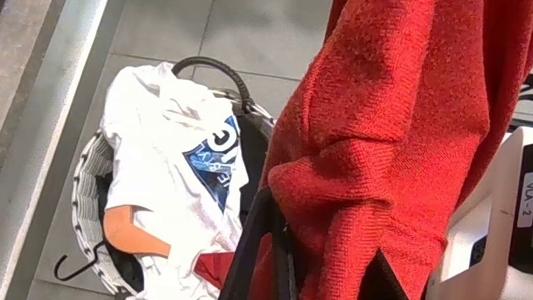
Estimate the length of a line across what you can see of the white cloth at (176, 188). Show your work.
Actual size: about 21.1 cm
Edges: (109, 192), (243, 185)
Apparent size = sqrt((243 - 109)^2 + (192 - 185)^2) = 134 px
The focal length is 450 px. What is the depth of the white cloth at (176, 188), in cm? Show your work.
Depth = focal length * actual size / apparent size = 450 * 21.1 / 134 = 70.9 cm
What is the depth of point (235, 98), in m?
0.75
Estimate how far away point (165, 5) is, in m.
1.23
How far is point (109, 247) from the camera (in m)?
0.71
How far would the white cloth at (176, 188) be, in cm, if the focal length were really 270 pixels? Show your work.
Depth = focal length * actual size / apparent size = 270 * 21.1 / 134 = 42.5 cm
